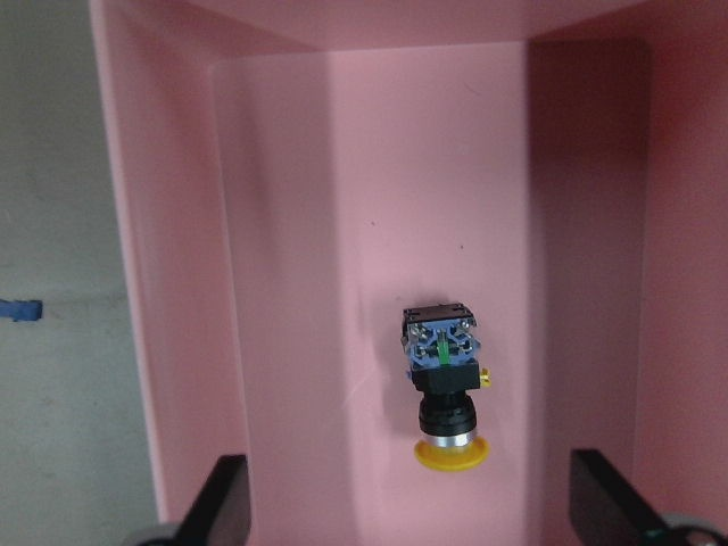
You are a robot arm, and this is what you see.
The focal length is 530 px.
1. ok so the surface at (97, 462) and the surface at (333, 73), which one is further away from the camera in this shot
the surface at (97, 462)
2. How far does the camera sit from the surface at (615, 432)? Answer in inches. Round it.
12 inches
3. Compute the depth of the surface at (321, 171) in camera coordinates. Answer in inches. Round it.
11 inches
4. Depth estimate for the surface at (204, 42), please. Answer in inches. Round it.
9 inches
5. Tell me how far into the scene the surface at (101, 288) sits, measured from the camera. Answer in inches. Round it.
11 inches
6. From the viewpoint of this shot, is the surface at (404, 356) under 5.2 inches away? Yes or no?
no
7. Please give distance of the surface at (204, 42) from the surface at (101, 288). Answer in inches. Round it.
6 inches
